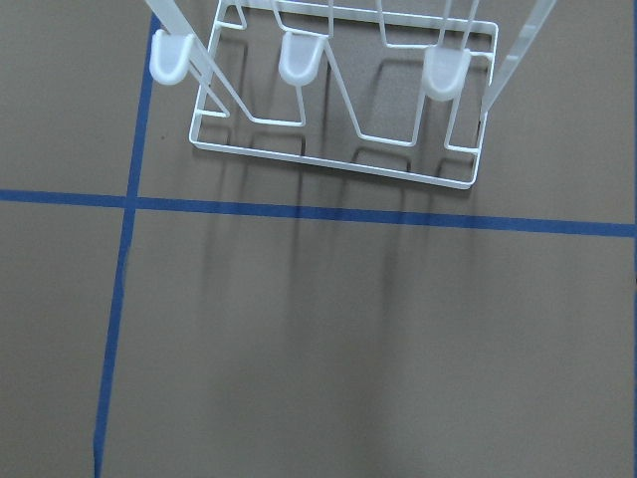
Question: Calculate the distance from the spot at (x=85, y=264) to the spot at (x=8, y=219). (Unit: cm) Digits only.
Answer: 8.3

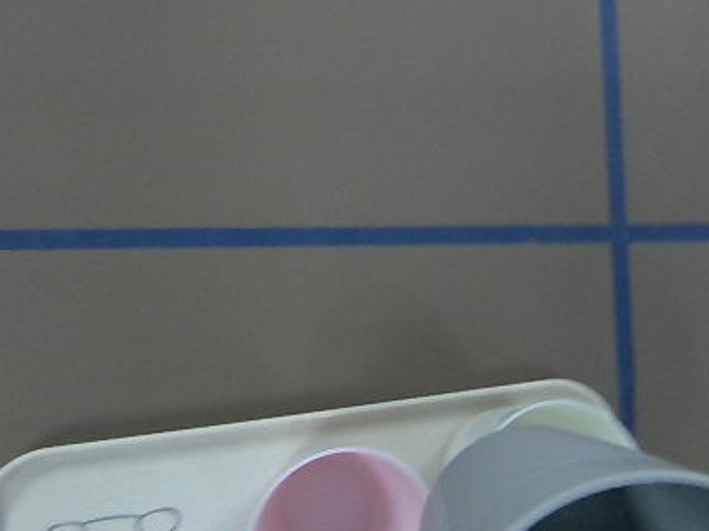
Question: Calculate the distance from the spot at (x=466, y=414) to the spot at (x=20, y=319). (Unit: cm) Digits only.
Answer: 22.1

